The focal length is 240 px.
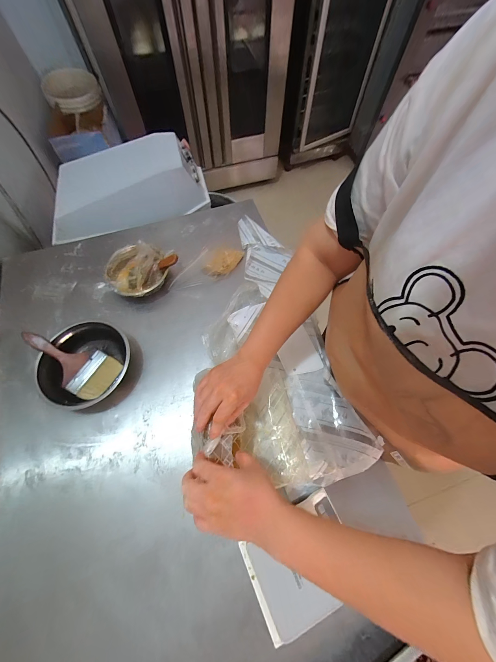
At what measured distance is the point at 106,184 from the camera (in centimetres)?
100.8

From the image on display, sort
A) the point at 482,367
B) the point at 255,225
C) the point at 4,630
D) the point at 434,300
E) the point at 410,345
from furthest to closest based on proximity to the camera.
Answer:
1. the point at 255,225
2. the point at 4,630
3. the point at 410,345
4. the point at 434,300
5. the point at 482,367

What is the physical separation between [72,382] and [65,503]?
9.34 inches

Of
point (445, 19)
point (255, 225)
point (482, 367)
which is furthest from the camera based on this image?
point (445, 19)

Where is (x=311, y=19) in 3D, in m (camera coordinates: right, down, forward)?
(0.325, -1.598, 1.253)

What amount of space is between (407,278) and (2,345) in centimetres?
84.3

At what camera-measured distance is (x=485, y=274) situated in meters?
0.182

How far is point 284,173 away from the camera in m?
1.985

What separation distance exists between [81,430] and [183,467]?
0.794ft

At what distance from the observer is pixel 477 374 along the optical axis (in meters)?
0.194

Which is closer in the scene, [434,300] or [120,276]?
[434,300]

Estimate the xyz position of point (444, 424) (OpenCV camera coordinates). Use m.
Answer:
(0.180, 0.086, 0.224)

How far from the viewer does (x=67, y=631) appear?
0.416 m

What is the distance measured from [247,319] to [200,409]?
240mm

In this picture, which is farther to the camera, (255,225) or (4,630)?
(255,225)

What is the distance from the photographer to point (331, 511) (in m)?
0.458

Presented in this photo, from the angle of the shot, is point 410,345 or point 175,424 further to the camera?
point 175,424

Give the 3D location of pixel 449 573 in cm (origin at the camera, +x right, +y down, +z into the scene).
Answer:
(19.2, 23.0, 23.2)

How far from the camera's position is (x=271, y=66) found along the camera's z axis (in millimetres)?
1398

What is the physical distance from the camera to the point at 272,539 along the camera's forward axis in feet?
0.906

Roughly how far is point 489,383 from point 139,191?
3.340ft

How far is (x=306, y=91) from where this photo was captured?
1572 millimetres
